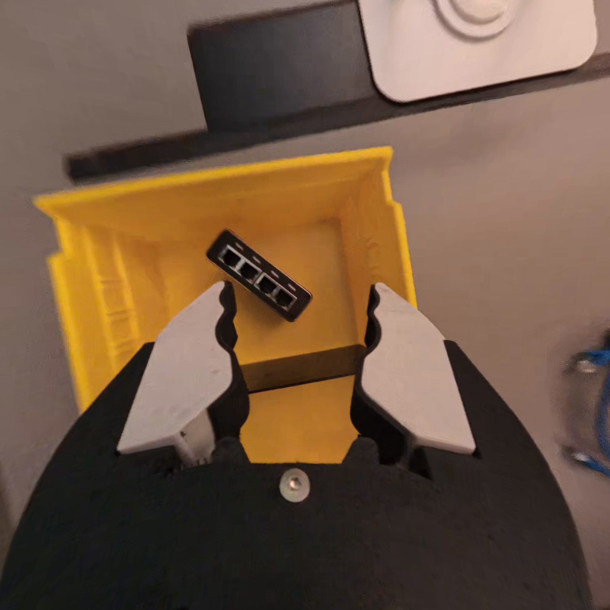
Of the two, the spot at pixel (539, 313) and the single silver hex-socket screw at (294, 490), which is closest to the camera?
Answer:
single silver hex-socket screw at (294, 490)
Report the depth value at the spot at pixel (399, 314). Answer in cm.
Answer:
10.2
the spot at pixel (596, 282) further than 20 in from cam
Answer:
nope
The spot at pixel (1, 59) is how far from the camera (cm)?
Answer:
23.6
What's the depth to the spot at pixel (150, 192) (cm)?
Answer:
15.9
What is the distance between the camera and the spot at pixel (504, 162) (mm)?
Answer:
267
